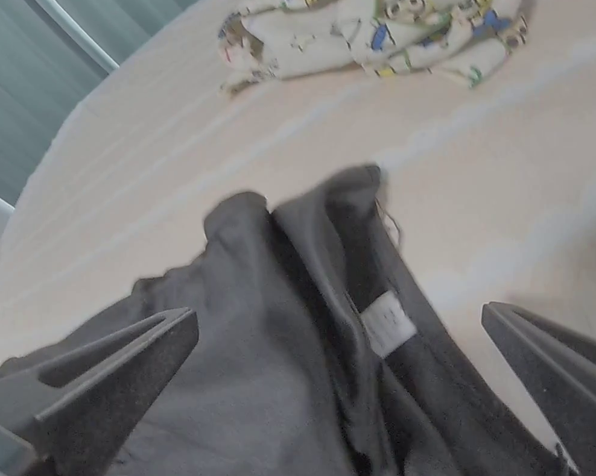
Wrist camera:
Is the surface at 244,58 in front of the surface at 444,388, as seen from the camera? Return a boolean. Answer: False
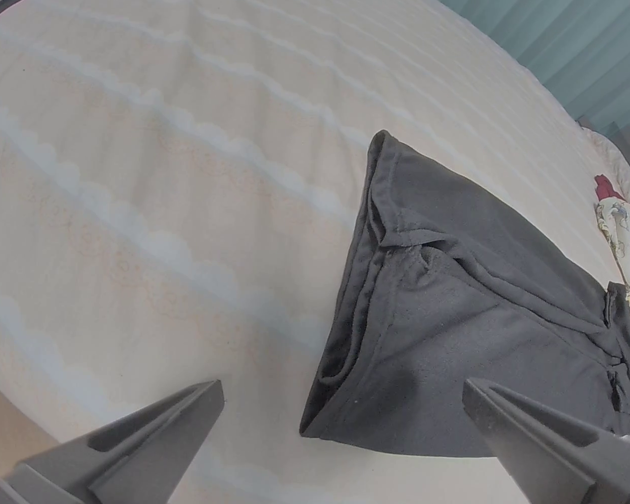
Is the surface at 296,355 in front of the surface at 373,153, as seen from the camera? Return a boolean. Answer: True
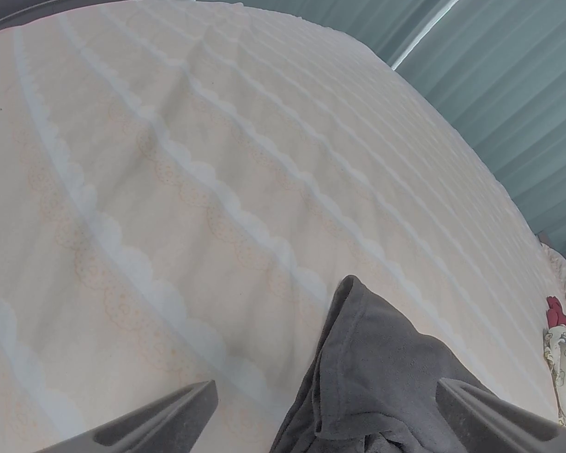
Is the surface at 482,243 in front of the surface at 153,223, as seen from the camera? Return a boolean. Answer: False
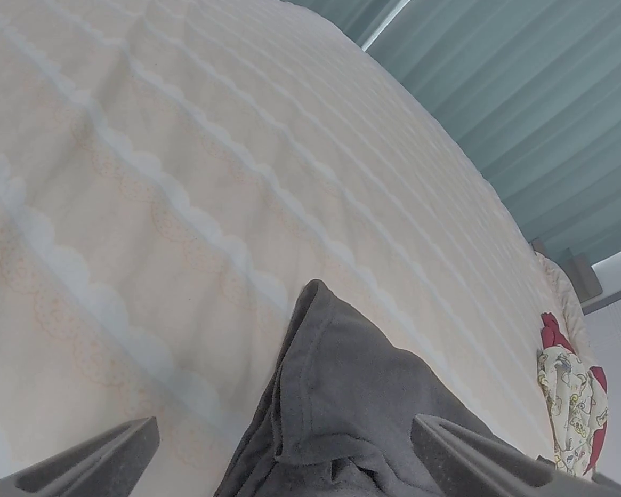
Is the surface at 352,151 in front of the surface at 198,165, as seen from the camera? Return a boolean. Answer: False
